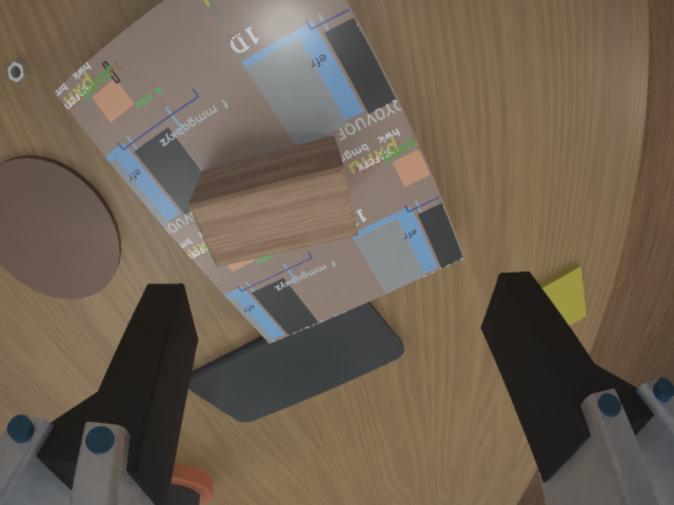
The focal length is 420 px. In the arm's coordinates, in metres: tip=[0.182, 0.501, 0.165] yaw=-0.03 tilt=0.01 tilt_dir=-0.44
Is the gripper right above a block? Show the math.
Block: pixel (274, 202)
Where the gripper would land: (315, 137)
Offset right in the image ≈ -0.018 m
Offset up in the image ≈ -0.013 m
Image right, in the arm's axes = (cos(yaw), sin(yaw)) = (cos(-0.03), sin(-0.03)) = (1.000, -0.030)
Image up, in the arm's axes = (-sin(yaw), cos(yaw)) = (0.030, 1.000)
Move = offset right * image right + offset up * image up = -0.018 * (1.000, -0.030) + (-0.013) * (0.030, 1.000) = (-0.018, -0.012) m
Goal = tip + move = (0.182, 0.501) + (-0.018, -0.012) = (0.164, 0.489) m
Distance to move = sqrt((-0.018)^2 + (-0.012)^2) = 0.022 m
Lined up (within 0.02 m)? 0.022 >= 0.02, so no
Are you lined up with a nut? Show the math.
Nut: pixel (22, 68)
Where the gripper would land: (315, 137)
Offset right in the image ≈ -0.142 m
Offset up in the image ≈ 0.046 m
Image right, in the arm's axes = (cos(yaw), sin(yaw)) = (cos(-0.03), sin(-0.03)) = (1.000, -0.030)
Image up, in the arm's axes = (-sin(yaw), cos(yaw)) = (0.030, 1.000)
Move = offset right * image right + offset up * image up = -0.142 * (1.000, -0.030) + 0.046 * (0.030, 1.000) = (-0.141, 0.050) m
Goal = tip + move = (0.182, 0.501) + (-0.141, 0.050) = (0.041, 0.551) m
Distance to move = sqrt((-0.141)^2 + 0.050^2) = 0.150 m
Lined up (within 0.02 m)? 0.150 >= 0.02, so no
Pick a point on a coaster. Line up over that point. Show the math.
Coaster: pixel (50, 227)
Where the gripper would land: (315, 137)
Offset right in the image ≈ -0.155 m
Offset up in the image ≈ -0.049 m
Image right, in the arm's axes = (cos(yaw), sin(yaw)) = (cos(-0.03), sin(-0.03)) = (1.000, -0.030)
Image up, in the arm's axes = (-sin(yaw), cos(yaw)) = (0.030, 1.000)
Move = offset right * image right + offset up * image up = -0.155 * (1.000, -0.030) + (-0.049) * (0.030, 1.000) = (-0.156, -0.044) m
Goal = tip + move = (0.182, 0.501) + (-0.156, -0.044) = (0.026, 0.457) m
Distance to move = sqrt((-0.156)^2 + (-0.044)^2) = 0.162 m
Lined up to begin with (within 0.02 m)? 0.162 >= 0.02, so no
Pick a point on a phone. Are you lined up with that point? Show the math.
Phone: pixel (297, 364)
Where the gripper would land: (315, 137)
Offset right in the image ≈ -0.011 m
Offset up in the image ≈ -0.166 m
Image right, in the arm's axes = (cos(yaw), sin(yaw)) = (cos(-0.03), sin(-0.03)) = (1.000, -0.030)
Image up, in the arm's axes = (-sin(yaw), cos(yaw)) = (0.030, 1.000)
Move = offset right * image right + offset up * image up = -0.011 * (1.000, -0.030) + (-0.166) * (0.030, 1.000) = (-0.016, -0.166) m
Goal = tip + move = (0.182, 0.501) + (-0.016, -0.166) = (0.166, 0.335) m
Distance to move = sqrt((-0.016)^2 + (-0.166)^2) = 0.167 m
Lined up (within 0.02 m)? 0.167 >= 0.02, so no
